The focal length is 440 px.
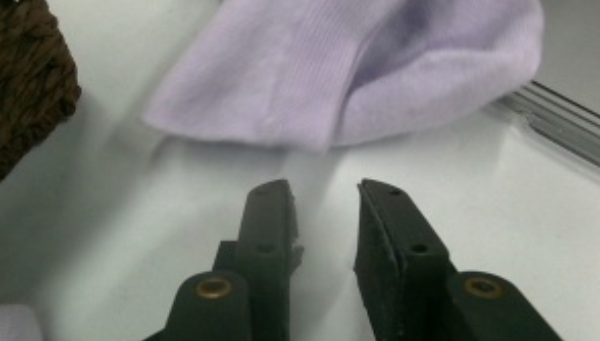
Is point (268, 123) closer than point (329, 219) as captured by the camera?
Yes

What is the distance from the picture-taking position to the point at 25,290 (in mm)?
102

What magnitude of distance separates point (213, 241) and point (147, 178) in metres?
0.026

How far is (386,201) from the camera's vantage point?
0.289ft

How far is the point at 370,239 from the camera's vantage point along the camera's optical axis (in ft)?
0.287

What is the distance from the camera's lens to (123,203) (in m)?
0.116

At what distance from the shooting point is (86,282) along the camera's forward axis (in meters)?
0.105

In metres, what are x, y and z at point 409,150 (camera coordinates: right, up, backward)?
(0.033, 0.006, -0.137)

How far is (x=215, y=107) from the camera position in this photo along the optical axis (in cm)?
10.0

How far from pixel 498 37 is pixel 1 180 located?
0.433 ft

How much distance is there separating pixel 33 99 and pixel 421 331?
105 mm

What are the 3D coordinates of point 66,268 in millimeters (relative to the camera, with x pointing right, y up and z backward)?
(-58, -24, -106)

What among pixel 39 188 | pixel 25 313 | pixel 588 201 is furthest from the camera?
pixel 588 201

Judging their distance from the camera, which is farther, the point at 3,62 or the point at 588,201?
the point at 588,201

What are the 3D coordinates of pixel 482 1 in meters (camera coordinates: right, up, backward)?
(0.048, 0.045, -0.121)

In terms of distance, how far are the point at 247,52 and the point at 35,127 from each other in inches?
2.43

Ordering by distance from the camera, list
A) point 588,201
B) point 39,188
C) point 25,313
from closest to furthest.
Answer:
point 25,313, point 39,188, point 588,201

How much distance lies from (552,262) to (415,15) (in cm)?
7.8

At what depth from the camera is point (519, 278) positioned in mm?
122

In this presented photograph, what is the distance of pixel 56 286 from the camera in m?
0.103

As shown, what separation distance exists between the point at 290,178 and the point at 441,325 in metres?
0.066

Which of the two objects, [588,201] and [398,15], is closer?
[398,15]

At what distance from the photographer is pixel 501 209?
13.1 cm
